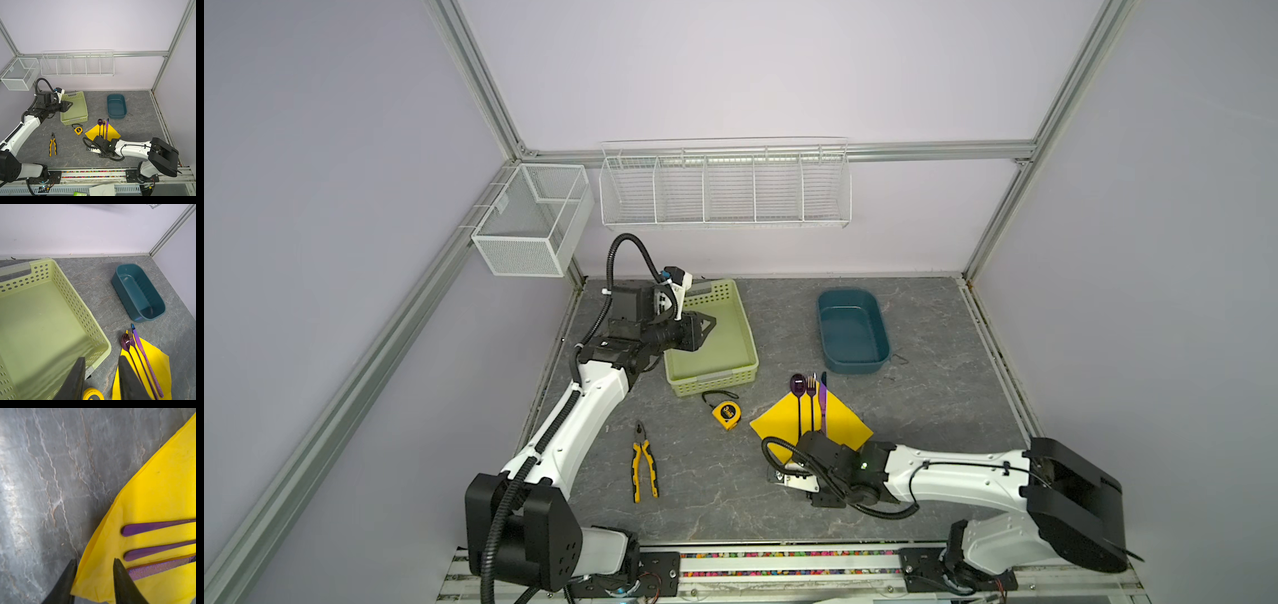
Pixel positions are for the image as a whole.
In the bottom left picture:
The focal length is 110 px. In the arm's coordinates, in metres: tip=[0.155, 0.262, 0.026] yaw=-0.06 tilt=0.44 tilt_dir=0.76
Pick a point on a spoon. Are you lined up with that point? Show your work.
Spoon: pixel (173, 523)
Spot straight below the gripper: (89, 556)
Error right in the picture ≈ 0.107 m
Error up in the picture ≈ 0.020 m
Picture right, in the arm's axes = (cos(yaw), sin(yaw)) = (cos(-0.06), sin(-0.06)) = (0.998, -0.060)
Picture up, in the arm's axes = (-sin(yaw), cos(yaw)) = (0.060, 0.998)
Move = error right · picture right + error up · picture up = 0.107 · (0.998, -0.060) + 0.020 · (0.060, 0.998) = (0.108, 0.014) m
New position = tip + move = (0.155, 0.262) + (0.108, 0.014) = (0.263, 0.276) m
Distance to move = √(0.108² + 0.014²) = 0.109 m
Lined up (within 0.02 m)? 0.109 ≥ 0.02, so no
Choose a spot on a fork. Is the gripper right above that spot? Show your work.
Fork: pixel (173, 546)
Spot straight below the gripper: (89, 556)
Error right in the picture ≈ 0.113 m
Error up in the picture ≈ -0.010 m (as if seen from straight overhead; perspective puts the point's pixel above the landing spot)
Picture right, in the arm's axes = (cos(yaw), sin(yaw)) = (cos(-0.06), sin(-0.06)) = (0.998, -0.060)
Picture up, in the arm's axes = (-sin(yaw), cos(yaw)) = (0.060, 0.998)
Move = error right · picture right + error up · picture up = 0.113 · (0.998, -0.060) + (-0.010) · (0.060, 0.998) = (0.112, -0.017) m
New position = tip + move = (0.155, 0.262) + (0.112, -0.017) = (0.267, 0.245) m
Distance to move = √(0.112² + (-0.017)²) = 0.113 m
Lined up (within 0.02 m)? 0.113 ≥ 0.02, so no
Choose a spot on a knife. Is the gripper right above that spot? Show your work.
Knife: pixel (173, 564)
Spot straight below the gripper: (89, 556)
Error right in the picture ≈ 0.115 m
Error up in the picture ≈ -0.035 m
Picture right, in the arm's axes = (cos(yaw), sin(yaw)) = (cos(-0.06), sin(-0.06)) = (0.998, -0.060)
Picture up, in the arm's axes = (-sin(yaw), cos(yaw)) = (0.060, 0.998)
Move = error right · picture right + error up · picture up = 0.115 · (0.998, -0.060) + (-0.035) · (0.060, 0.998) = (0.113, -0.042) m
New position = tip + move = (0.155, 0.262) + (0.113, -0.042) = (0.268, 0.220) m
Distance to move = √(0.113² + (-0.042)²) = 0.121 m
Lined up (within 0.02 m)? 0.121 ≥ 0.02, so no
